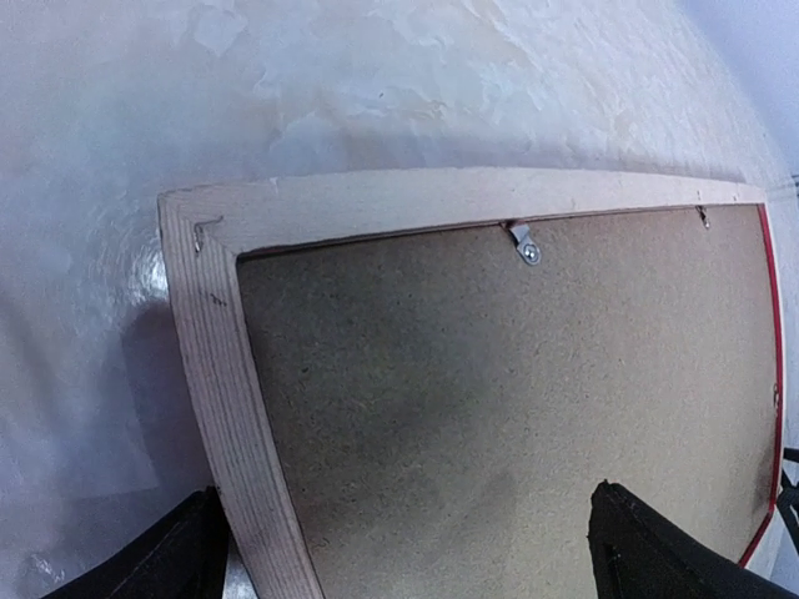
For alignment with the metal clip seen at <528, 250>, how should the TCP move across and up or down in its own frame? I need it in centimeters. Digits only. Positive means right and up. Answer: 4.5, 3.6
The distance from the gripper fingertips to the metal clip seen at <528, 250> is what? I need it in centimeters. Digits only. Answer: 10.0
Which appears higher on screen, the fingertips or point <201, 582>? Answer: the fingertips
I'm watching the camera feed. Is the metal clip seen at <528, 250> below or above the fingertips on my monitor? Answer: above
